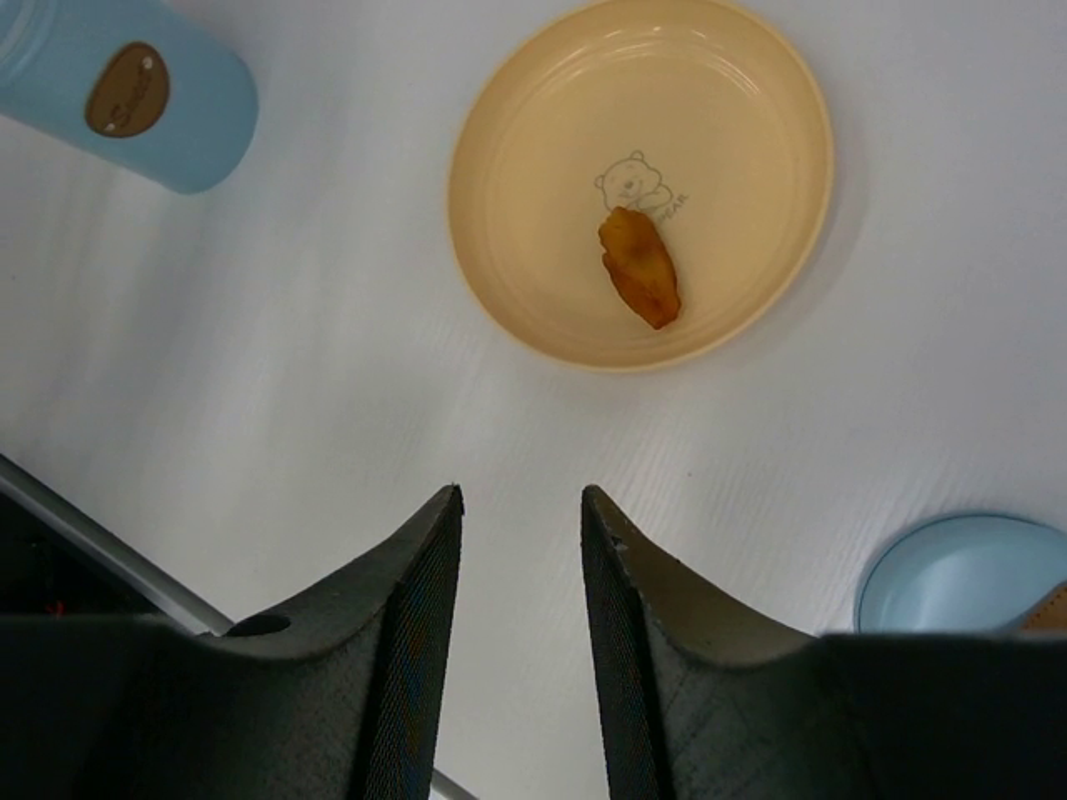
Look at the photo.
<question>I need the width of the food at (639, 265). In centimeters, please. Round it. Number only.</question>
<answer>3</answer>
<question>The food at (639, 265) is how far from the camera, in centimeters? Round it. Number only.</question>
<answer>33</answer>
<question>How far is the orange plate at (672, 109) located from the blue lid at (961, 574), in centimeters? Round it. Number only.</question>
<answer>26</answer>
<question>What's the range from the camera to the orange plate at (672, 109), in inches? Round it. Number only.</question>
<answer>14</answer>
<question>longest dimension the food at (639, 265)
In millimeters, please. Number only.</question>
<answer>66</answer>
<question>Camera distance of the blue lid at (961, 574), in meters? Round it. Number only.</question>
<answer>0.28</answer>
